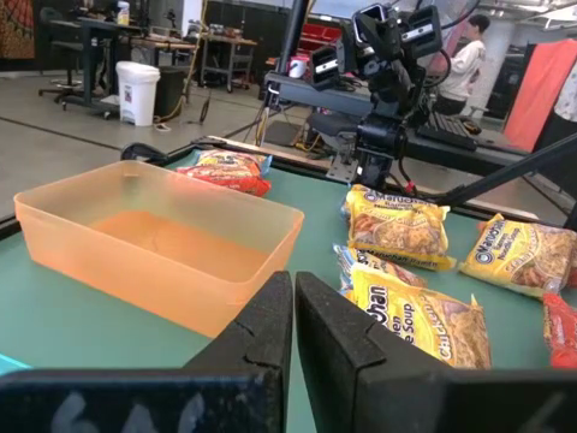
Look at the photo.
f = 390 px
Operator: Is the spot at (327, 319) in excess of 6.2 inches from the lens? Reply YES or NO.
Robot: NO
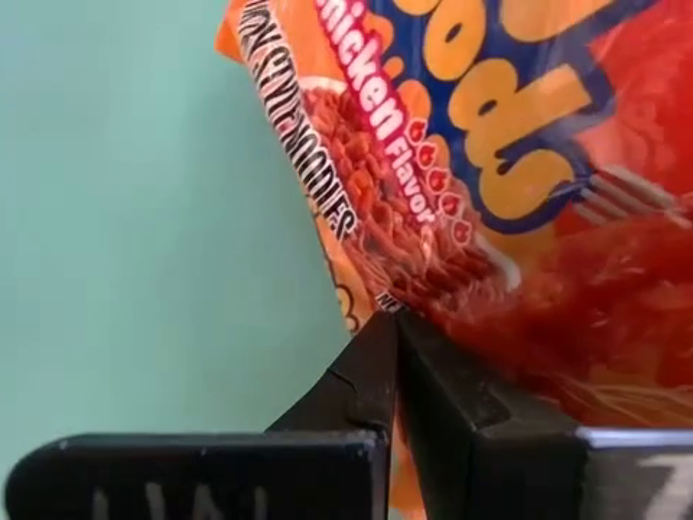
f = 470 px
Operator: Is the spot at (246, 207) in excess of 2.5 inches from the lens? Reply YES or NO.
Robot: YES
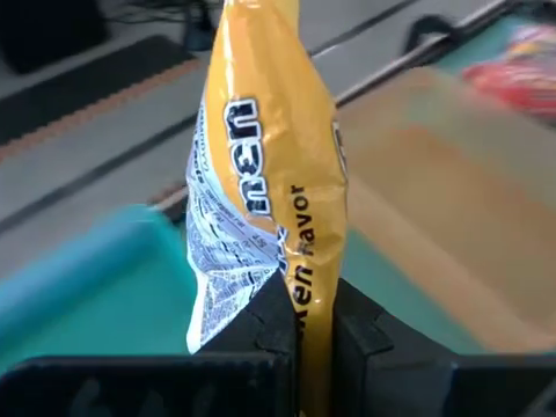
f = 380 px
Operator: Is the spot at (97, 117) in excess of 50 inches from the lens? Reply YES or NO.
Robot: YES
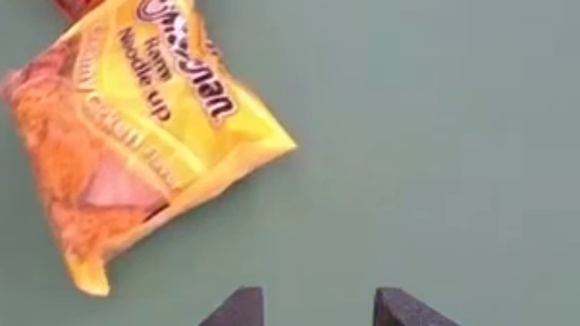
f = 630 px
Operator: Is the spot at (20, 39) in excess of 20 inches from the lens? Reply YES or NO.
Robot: NO
